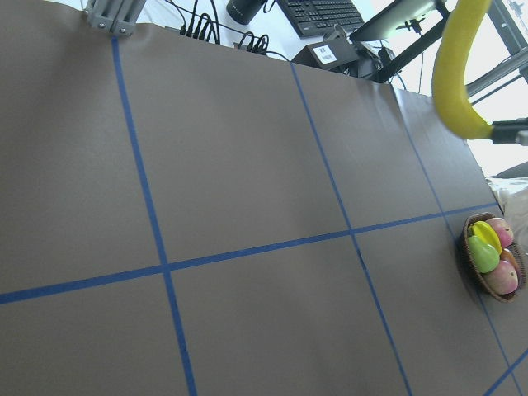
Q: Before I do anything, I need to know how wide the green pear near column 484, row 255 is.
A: about 0.054 m
